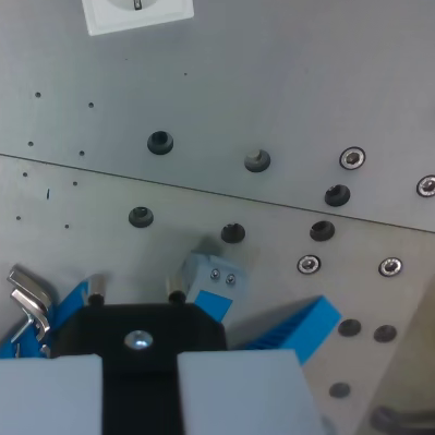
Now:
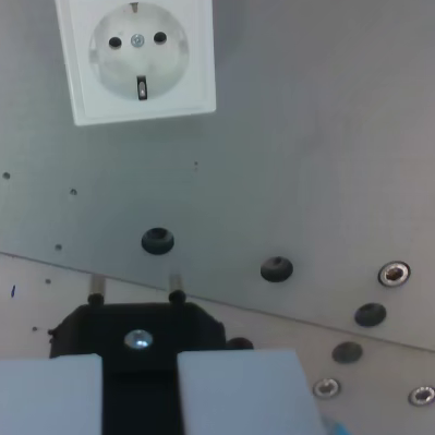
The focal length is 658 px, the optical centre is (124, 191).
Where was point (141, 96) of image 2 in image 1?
[136, 7]
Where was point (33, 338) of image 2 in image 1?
[66, 235]
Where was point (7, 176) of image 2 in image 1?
[38, 95]
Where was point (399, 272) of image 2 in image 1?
[356, 156]
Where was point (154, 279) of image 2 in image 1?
[160, 175]
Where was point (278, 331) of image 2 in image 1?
[264, 216]
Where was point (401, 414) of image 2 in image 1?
[374, 286]
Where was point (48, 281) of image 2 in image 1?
[75, 184]
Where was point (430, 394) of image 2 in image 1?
[396, 265]
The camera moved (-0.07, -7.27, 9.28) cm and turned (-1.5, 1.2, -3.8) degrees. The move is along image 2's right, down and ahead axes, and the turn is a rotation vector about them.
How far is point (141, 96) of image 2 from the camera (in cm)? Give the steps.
In image 1: (136, 7)
Lens distortion: small
Without the rotation = (136, 7) rotated by (1.5, -1.2, 3.8) degrees = (135, -11)
Disparity in y = -11 - 96 = -107 px
Pixels from centre = -11 - 191 = -202 px
Depth = (focal length * move down - pixels from centre * move ahead) / disparity = (658 * (-7.27) - (-202) * 9.28) / (-107) = (-4783.66 - (-1874.56)) / (-107) = -2909.1 / (-107) = 27.2 cm
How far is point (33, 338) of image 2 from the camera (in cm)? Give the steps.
In image 1: (66, 235)
Lens distortion: small
Without the rotation = (66, 235) rotated by (1.5, -1.2, 3.8) degrees = (50, 213)
Disparity in y = 213 - 338 = -125 px
Pixels from centre = 213 - 191 = 22 px
Depth = (focal length * move down - pixels from centre * move ahead) / disparity = (658 * (-7.27) - 22 * 9.28) / (-125) = (-4783.66 - 204.16) / (-125) = -4987.82 / (-125) = 39.9 cm
